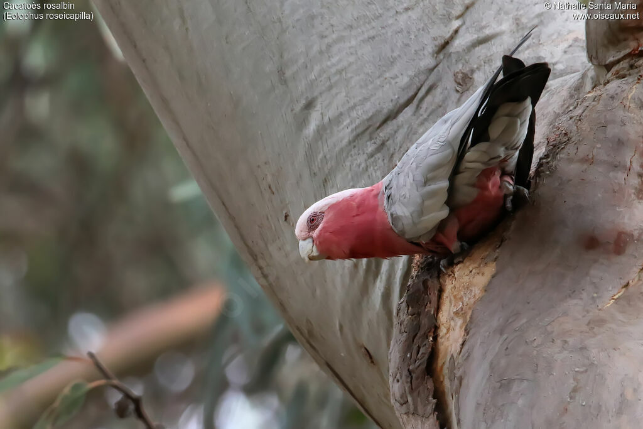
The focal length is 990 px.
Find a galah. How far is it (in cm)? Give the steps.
Position in the image: (439, 180)
Edge pixels: (306, 259), (550, 70)
Size in pixels = √((550 - 306)² + (259 - 70)²) = 309 px
Physical size ≈ 31.0 cm
Distance = focal length × physical size / size in pixels = 990 × 31.0 / 309 = 99.3 cm
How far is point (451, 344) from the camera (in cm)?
95.1
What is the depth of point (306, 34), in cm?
122.2
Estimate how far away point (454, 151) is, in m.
0.969
